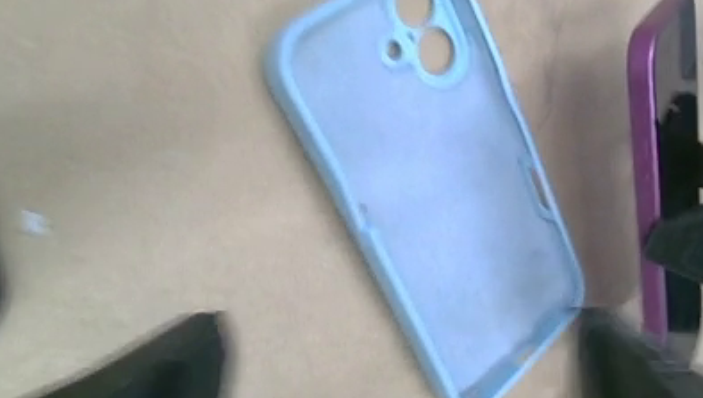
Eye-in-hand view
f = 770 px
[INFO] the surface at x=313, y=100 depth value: 23.1cm
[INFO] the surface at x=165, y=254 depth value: 21.3cm
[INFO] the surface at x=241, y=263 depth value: 22.6cm
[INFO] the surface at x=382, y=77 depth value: 24.5cm
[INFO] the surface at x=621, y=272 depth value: 32.6cm
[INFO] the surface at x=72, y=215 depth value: 19.9cm
